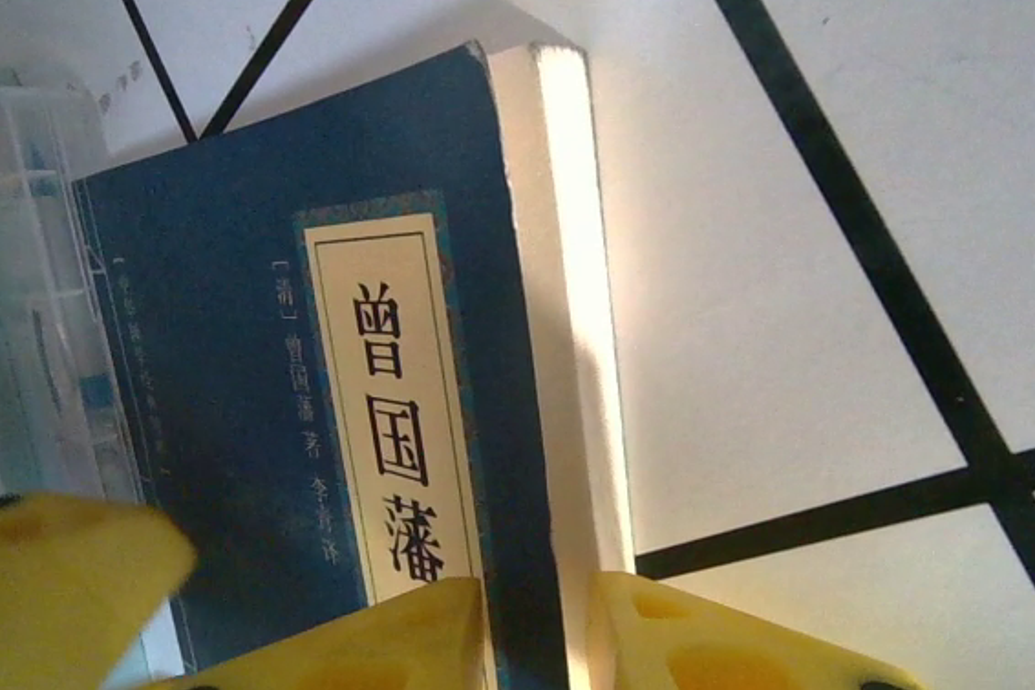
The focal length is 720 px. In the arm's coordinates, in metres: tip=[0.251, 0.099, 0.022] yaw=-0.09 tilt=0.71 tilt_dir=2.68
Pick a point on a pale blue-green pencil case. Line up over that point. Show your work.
Pale blue-green pencil case: at (26, 266)
Spot straight below the gripper: (534, 613)
Offset right in the picture ≈ -0.142 m
Offset up in the picture ≈ 0.037 m
Picture right, in the arm's axes = (cos(yaw), sin(yaw)) = (cos(-0.09), sin(-0.09)) = (0.996, -0.090)
Picture up, in the arm's axes = (-sin(yaw), cos(yaw)) = (0.090, 0.996)
Move = offset right * picture right + offset up * picture up = -0.142 * (0.996, -0.090) + 0.037 * (0.090, 0.996) = (-0.138, 0.050) m
New position = tip + move = (0.251, 0.099) + (-0.138, 0.050) = (0.113, 0.149) m
Distance to move = sqrt((-0.138)^2 + 0.050^2) = 0.147 m
Lined up already (within 0.02 m)? 0.147 >= 0.02, so no
